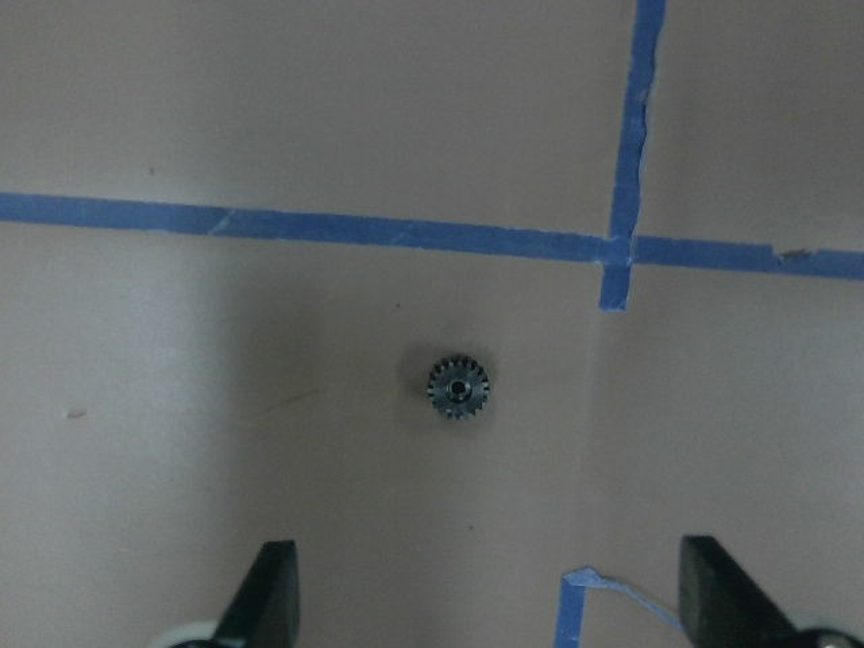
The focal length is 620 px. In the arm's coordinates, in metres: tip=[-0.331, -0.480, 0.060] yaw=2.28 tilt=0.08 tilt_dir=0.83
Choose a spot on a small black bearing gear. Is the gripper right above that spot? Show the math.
Small black bearing gear: at (456, 388)
Spot straight below the gripper: (467, 443)
Gap right in the picture ≈ -0.004 m
Gap up in the picture ≈ 0.023 m
Picture right, in the arm's axes = (cos(yaw), sin(yaw)) = (cos(2.28), sin(2.28)) = (-0.651, 0.759)
Picture up, in the arm's axes = (-sin(yaw), cos(yaw)) = (-0.759, -0.651)
Move = gap right * picture right + gap up * picture up = -0.004 * (-0.651, 0.759) + 0.023 * (-0.759, -0.651) = (-0.015, -0.018) m
Goal = tip + move = (-0.331, -0.480) + (-0.015, -0.018) = (-0.346, -0.498) m
Length of the move = sqrt((-0.015)^2 + (-0.018)^2) = 0.023 m
Lined up (within 0.02 m)? 0.023 >= 0.02, so no
